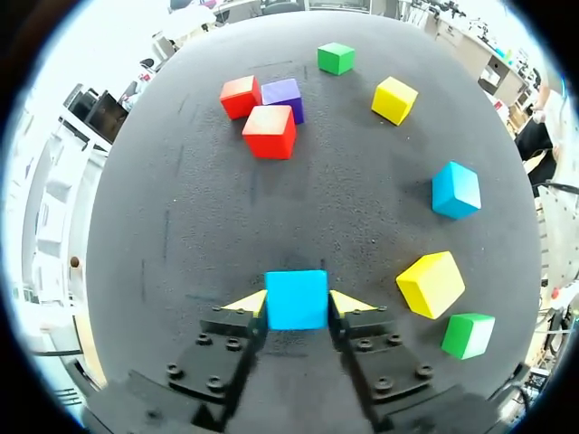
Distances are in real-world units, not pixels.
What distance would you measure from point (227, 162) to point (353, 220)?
11.1cm

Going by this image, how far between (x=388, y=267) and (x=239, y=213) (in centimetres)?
11.2

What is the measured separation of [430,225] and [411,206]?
0.071 ft

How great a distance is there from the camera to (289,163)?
142 mm

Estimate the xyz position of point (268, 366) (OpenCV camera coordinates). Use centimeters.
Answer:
(-2.1, 10.3, 10.5)

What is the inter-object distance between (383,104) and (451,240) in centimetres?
12.8

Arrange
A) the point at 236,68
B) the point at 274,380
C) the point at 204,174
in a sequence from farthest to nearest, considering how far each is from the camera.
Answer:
the point at 236,68, the point at 204,174, the point at 274,380

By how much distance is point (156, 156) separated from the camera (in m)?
0.164

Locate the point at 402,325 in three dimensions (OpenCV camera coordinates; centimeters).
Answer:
(7.2, 7.3, 10.4)

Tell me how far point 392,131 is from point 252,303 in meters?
0.170

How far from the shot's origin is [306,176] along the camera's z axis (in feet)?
0.451

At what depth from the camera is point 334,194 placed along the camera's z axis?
132 millimetres

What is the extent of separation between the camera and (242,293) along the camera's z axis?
12.1 centimetres

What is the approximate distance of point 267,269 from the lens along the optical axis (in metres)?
0.123

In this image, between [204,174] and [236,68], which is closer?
[204,174]

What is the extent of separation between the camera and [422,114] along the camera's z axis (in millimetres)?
145

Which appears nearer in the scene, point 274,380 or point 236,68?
point 274,380

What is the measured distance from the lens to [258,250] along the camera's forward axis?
0.127 metres

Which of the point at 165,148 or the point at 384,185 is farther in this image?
the point at 165,148

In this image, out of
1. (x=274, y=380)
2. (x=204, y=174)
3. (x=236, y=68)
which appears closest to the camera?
(x=274, y=380)

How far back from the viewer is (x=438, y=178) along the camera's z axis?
0.382ft

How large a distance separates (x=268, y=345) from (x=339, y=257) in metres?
0.079

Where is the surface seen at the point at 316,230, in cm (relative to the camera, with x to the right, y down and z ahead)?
(1.2, 0.6, 12.7)
